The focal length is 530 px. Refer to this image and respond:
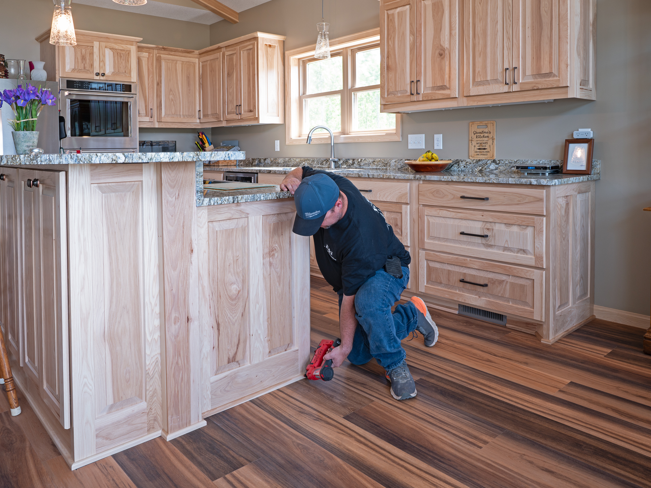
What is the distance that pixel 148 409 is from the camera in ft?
6.21

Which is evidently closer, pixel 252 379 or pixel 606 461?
pixel 606 461

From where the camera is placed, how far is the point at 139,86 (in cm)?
550

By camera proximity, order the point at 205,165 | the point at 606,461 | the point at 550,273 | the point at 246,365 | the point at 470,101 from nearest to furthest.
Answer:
the point at 606,461 → the point at 246,365 → the point at 550,273 → the point at 470,101 → the point at 205,165

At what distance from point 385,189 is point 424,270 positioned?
619 mm

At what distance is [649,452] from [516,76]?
2163mm

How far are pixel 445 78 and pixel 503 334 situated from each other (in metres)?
1.69

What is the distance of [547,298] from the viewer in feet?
9.32

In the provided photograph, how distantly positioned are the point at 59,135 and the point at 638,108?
15.4ft

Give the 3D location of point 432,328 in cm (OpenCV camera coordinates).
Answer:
(57, 44, 277)

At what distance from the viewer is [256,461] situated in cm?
175

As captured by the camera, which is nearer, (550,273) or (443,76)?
(550,273)

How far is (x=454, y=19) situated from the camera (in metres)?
3.37

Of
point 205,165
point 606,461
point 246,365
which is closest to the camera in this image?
point 606,461

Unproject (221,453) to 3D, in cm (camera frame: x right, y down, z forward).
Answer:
(-36, 72, 180)

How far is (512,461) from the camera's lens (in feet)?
5.66

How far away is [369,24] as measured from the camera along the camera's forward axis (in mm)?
4352

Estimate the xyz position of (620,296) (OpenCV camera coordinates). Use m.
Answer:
(1.77, 0.31, 3.14)

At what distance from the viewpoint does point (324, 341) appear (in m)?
2.49

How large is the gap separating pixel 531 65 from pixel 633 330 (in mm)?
1643

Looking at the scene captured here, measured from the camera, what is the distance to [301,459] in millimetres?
1757

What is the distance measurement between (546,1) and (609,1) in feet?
1.35
